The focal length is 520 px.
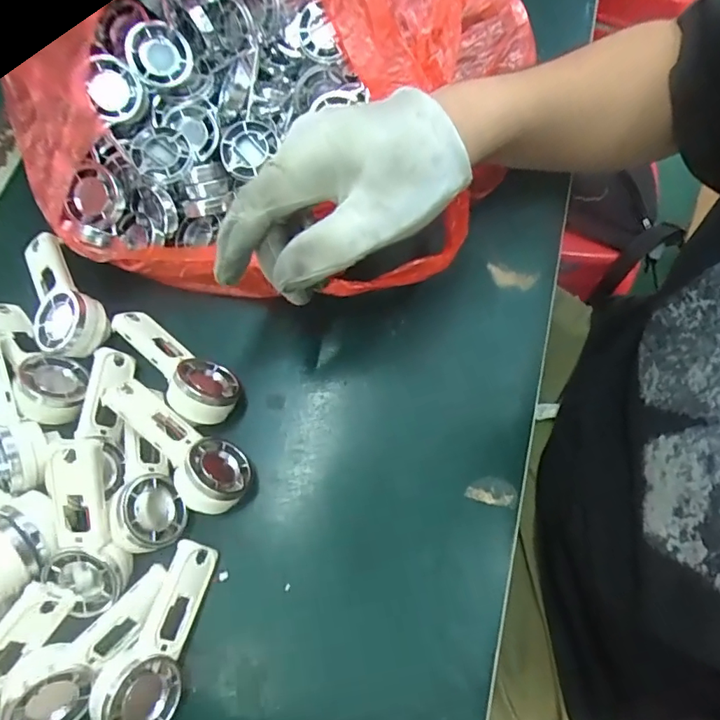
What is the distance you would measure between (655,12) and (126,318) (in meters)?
1.12

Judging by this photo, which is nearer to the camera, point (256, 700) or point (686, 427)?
point (256, 700)

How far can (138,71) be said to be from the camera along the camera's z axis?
0.33 meters

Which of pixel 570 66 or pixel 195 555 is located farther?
pixel 570 66

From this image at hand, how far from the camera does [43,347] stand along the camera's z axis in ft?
1.02

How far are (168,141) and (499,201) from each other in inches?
9.15

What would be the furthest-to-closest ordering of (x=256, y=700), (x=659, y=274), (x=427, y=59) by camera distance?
(x=659, y=274) → (x=427, y=59) → (x=256, y=700)

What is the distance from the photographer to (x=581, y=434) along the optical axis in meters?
0.42

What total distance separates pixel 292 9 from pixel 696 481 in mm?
408

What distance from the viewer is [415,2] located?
0.34m

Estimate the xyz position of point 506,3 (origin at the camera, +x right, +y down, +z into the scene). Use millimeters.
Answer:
(104, -253, 366)

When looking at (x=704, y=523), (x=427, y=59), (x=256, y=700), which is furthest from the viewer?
(x=427, y=59)

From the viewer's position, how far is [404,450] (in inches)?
14.71

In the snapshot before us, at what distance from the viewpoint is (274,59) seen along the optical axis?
36.4 centimetres

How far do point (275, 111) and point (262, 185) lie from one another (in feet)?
0.42

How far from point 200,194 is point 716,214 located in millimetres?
348

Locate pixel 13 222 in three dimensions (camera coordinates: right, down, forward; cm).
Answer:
(-23.5, -9.3, 35.4)

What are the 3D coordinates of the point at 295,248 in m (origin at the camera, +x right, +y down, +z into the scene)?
(-0.030, -0.052, 0.240)

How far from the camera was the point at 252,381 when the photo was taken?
33.4cm

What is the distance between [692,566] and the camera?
307 mm

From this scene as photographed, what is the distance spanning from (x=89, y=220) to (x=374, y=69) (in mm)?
207

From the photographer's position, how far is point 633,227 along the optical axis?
27.77 inches
